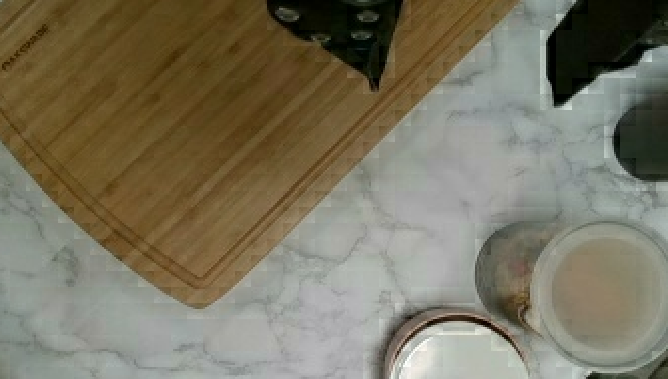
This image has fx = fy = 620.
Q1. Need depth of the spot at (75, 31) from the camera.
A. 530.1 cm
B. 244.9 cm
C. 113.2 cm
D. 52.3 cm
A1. D

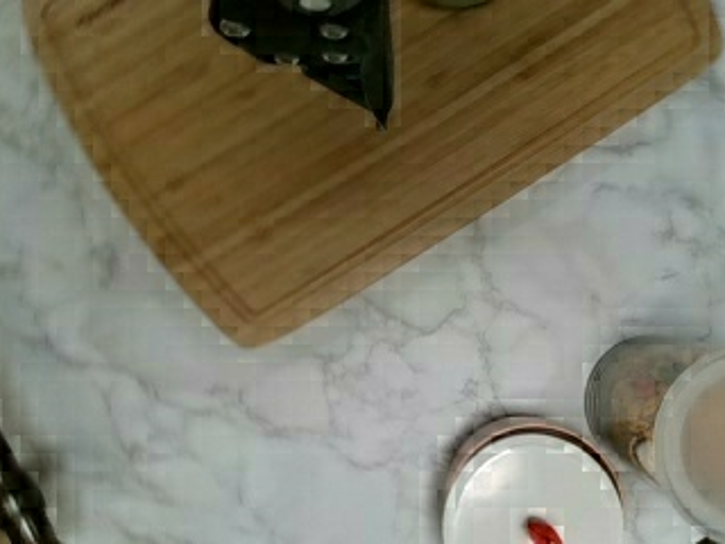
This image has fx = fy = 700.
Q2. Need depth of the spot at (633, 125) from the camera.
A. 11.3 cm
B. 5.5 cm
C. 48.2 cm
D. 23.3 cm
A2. C

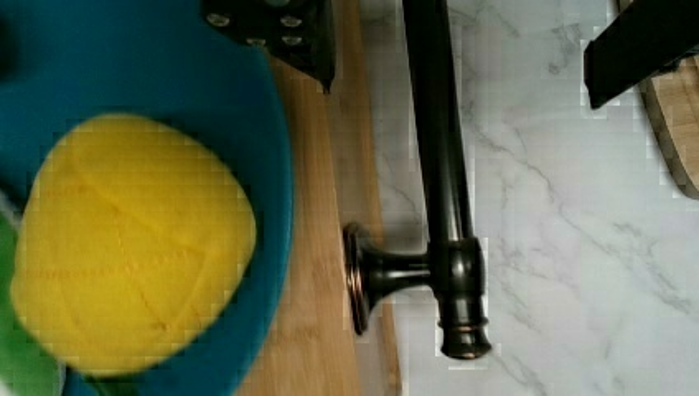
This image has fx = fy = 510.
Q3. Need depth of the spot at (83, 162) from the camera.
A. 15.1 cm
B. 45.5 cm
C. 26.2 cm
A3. A

